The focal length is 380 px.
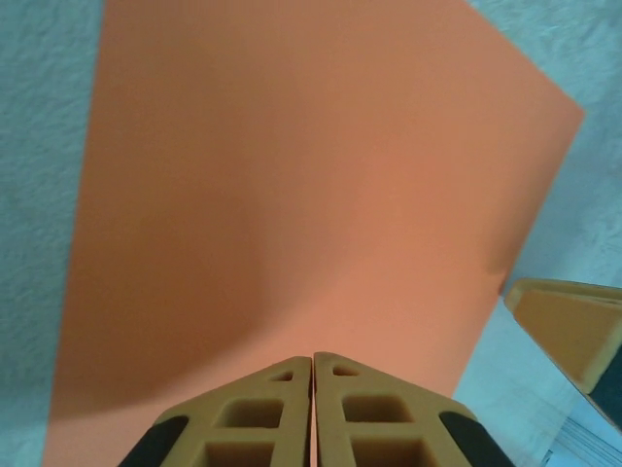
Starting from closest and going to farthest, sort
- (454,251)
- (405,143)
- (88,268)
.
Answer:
(88,268), (405,143), (454,251)

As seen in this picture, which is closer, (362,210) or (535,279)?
(362,210)

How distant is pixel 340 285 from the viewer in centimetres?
11.3

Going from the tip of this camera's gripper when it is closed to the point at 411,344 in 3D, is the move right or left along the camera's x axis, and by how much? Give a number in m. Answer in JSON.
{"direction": "right", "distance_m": 0.043}

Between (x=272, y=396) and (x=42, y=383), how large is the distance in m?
0.043

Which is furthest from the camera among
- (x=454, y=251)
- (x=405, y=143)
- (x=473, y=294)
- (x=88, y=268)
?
(x=473, y=294)

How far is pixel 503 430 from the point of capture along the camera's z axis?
0.340m

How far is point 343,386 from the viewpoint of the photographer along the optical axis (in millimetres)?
73

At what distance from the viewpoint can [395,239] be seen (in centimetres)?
12.1

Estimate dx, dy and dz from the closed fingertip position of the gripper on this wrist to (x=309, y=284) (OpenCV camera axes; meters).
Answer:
(0.000, -0.020, 0.011)

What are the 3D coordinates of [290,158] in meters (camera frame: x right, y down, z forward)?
(-0.004, -0.016, 0.084)

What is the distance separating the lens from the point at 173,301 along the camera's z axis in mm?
81

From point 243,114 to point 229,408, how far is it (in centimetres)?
5.6

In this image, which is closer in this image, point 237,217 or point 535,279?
point 237,217

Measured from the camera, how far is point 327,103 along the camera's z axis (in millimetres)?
84

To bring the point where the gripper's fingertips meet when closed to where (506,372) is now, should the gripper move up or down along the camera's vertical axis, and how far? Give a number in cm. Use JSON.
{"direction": "down", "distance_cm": 6.6}

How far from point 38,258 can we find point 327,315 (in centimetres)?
7.6

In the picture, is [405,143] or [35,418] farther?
[405,143]

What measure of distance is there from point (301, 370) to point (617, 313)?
13.0 centimetres

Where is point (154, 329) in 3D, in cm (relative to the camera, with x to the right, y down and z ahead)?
(-3.3, 2.1, 8.0)

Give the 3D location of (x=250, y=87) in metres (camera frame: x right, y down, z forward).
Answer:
(-0.011, -0.028, 0.072)

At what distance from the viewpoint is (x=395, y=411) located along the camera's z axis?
71 millimetres

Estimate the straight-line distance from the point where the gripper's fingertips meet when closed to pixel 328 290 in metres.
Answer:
0.024

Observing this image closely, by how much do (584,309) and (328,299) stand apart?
0.359ft

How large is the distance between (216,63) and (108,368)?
0.209 ft

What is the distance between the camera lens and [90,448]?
82 millimetres

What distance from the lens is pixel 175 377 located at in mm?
89
